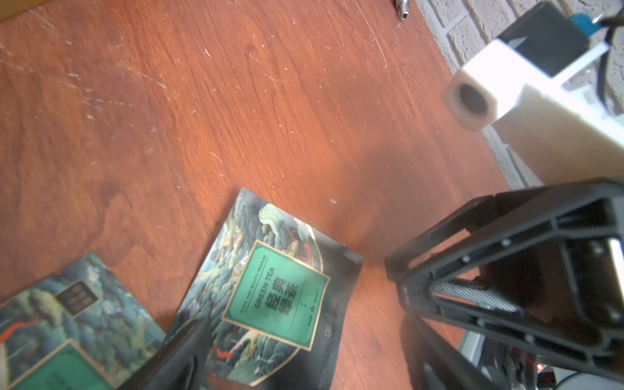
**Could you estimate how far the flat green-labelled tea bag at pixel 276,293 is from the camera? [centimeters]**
12.3 centimeters

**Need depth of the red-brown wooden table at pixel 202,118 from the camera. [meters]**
0.131 meters

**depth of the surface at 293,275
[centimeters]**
13.1 centimeters

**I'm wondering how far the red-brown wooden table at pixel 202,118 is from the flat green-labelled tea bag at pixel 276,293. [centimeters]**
10.6 centimeters

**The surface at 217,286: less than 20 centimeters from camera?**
yes

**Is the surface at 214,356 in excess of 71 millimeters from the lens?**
yes

